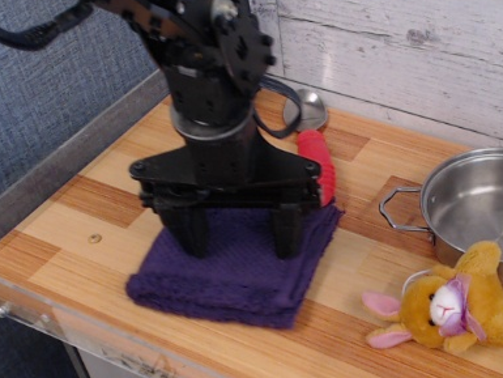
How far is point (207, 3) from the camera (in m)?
0.321
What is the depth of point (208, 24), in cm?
32.7
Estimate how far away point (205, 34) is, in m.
0.329
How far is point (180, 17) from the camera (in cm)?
30.7
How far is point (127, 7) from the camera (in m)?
0.297
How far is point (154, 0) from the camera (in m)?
0.297
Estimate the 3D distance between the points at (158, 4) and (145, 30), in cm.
4.4
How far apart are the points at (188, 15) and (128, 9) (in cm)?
2.3
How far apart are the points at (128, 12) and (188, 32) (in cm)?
2.4
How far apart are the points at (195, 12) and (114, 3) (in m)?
0.032
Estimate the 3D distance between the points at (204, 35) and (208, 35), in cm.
0.3
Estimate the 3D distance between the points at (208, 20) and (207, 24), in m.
0.002
